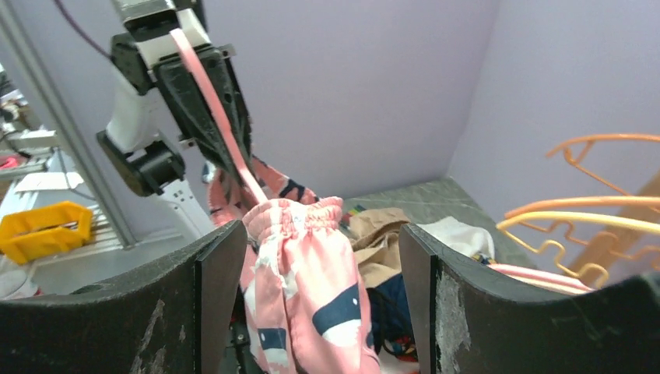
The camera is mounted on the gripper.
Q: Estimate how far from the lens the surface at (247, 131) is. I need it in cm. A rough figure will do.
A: 36
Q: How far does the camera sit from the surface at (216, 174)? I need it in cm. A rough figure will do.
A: 36
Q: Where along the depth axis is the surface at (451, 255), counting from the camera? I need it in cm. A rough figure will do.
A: 10
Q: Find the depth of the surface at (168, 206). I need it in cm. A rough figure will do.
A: 60
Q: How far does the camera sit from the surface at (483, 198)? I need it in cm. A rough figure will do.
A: 104
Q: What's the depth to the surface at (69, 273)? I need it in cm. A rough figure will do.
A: 81
